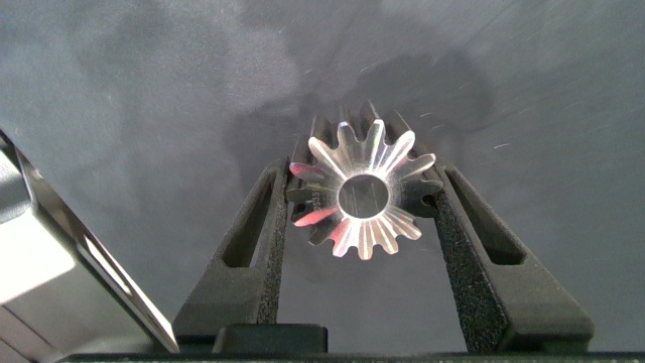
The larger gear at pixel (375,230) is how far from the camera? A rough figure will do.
11 centimetres
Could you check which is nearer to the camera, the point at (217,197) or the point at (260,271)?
the point at (260,271)
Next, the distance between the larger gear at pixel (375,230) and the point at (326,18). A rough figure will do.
10 centimetres
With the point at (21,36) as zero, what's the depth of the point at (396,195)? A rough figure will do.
-5 centimetres
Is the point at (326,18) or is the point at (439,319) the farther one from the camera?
the point at (439,319)
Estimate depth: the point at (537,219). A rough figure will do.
19 centimetres
